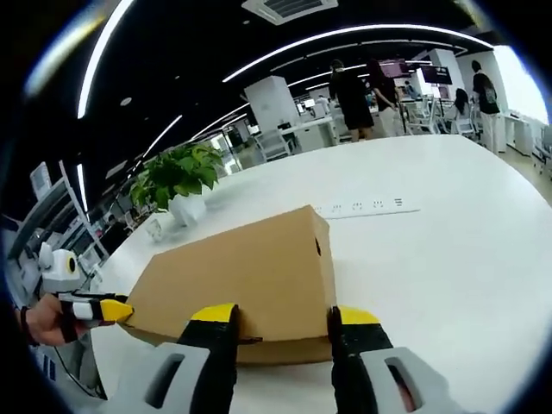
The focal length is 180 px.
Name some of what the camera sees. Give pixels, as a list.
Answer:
- white table (448, 233)

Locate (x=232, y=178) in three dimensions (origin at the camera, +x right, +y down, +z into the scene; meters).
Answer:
(-0.309, -0.261, 1.047)

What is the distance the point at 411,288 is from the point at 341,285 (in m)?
0.090

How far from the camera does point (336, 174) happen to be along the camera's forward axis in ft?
1.674

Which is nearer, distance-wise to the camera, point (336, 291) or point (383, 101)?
point (336, 291)

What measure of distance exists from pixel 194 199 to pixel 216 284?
0.570m

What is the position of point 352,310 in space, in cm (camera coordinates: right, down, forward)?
(4.0, 5.3, 9.3)

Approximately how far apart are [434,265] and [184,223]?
0.743 metres

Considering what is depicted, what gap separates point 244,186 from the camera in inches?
29.90

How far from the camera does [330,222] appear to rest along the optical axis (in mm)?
329

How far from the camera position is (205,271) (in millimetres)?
160

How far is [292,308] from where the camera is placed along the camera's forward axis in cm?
10.1

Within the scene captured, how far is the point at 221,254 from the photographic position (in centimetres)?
17.1

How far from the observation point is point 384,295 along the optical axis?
174 millimetres

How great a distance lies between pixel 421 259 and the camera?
0.185m

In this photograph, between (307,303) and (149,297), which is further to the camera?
(149,297)

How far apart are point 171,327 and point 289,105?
5754 mm

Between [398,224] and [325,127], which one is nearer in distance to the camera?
[398,224]
